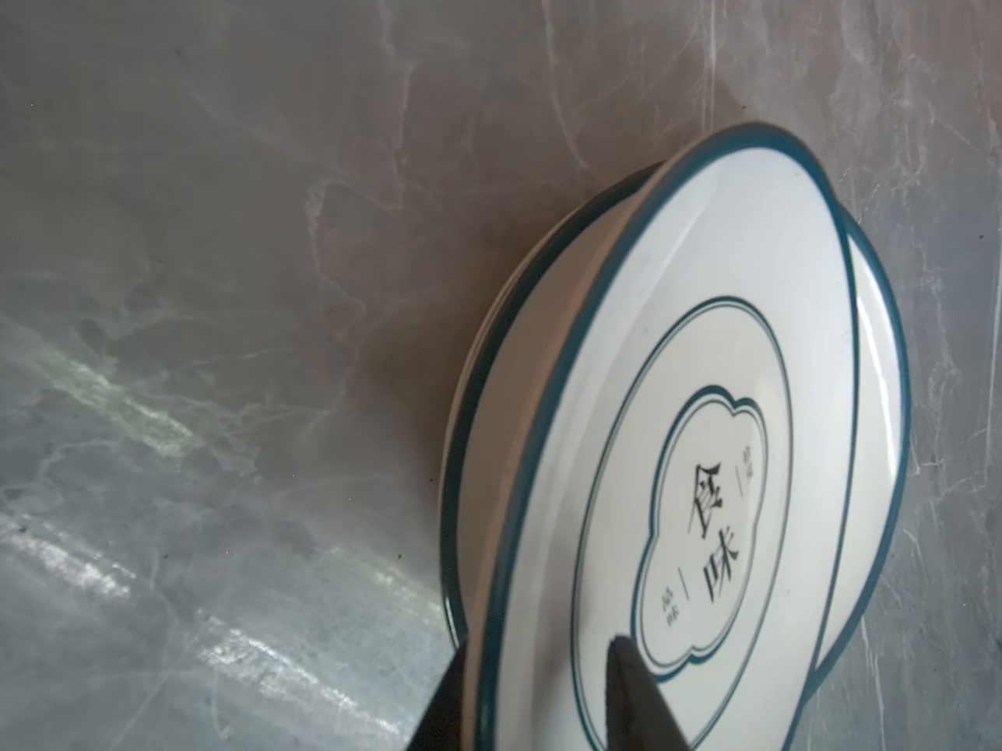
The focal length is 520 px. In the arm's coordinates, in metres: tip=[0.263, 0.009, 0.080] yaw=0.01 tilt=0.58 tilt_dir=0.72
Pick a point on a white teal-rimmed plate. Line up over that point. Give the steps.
White teal-rimmed plate: pixel (704, 354)
Where the gripper would land: (543, 672)
Offset right in the picture ≈ 0.057 m
Offset up in the picture ≈ 0.051 m
Picture right, in the arm's axes = (cos(yaw), sin(yaw)) = (cos(0.01), sin(0.01)) = (1.000, 0.010)
Picture up, in the arm's axes = (-sin(yaw), cos(yaw)) = (-0.010, 1.000)
Move = offset right · picture right + offset up · picture up = 0.057 · (1.000, 0.010) + 0.051 · (-0.010, 1.000) = (0.056, 0.052) m
Goal = tip + move = (0.263, 0.009) + (0.056, 0.052) = (0.319, 0.061) m
Distance to move = √(0.056² + 0.052²) = 0.076 m
Lined up before the move (within 0.02 m)? 0.076 ≥ 0.02, so no
